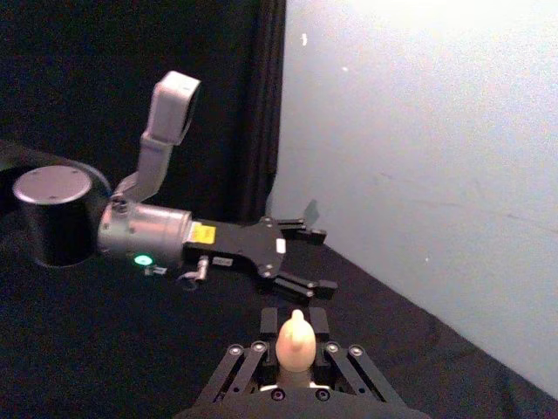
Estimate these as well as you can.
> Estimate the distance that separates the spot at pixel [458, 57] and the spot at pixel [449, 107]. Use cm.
6.9 cm.
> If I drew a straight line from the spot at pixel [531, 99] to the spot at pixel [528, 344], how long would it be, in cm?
28.9 cm.
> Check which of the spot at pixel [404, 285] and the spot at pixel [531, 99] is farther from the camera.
The spot at pixel [404, 285].
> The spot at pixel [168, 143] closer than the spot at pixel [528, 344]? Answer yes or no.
Yes.
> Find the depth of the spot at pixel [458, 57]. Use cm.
47.7 cm.
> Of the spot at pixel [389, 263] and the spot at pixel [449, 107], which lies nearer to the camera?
The spot at pixel [449, 107].
